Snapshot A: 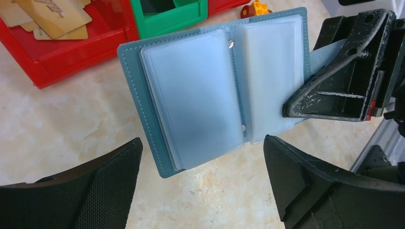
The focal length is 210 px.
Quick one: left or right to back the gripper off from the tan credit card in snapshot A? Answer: right
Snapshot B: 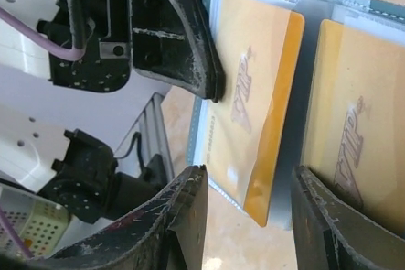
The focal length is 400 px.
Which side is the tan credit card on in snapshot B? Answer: right
